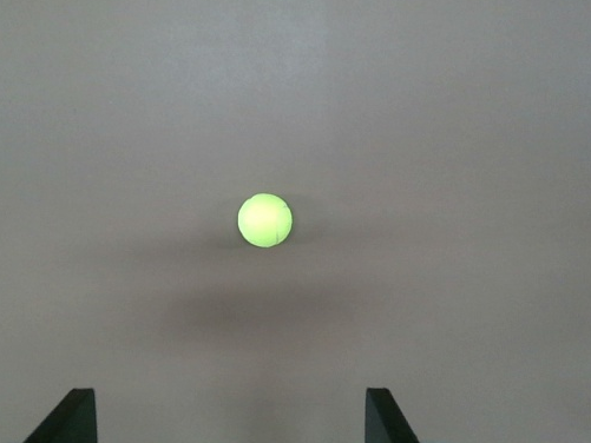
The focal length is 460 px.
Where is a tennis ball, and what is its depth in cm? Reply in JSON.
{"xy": [266, 220], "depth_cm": 54.1}
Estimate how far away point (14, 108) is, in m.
0.563
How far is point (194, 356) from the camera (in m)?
0.633
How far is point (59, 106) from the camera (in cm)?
56.2
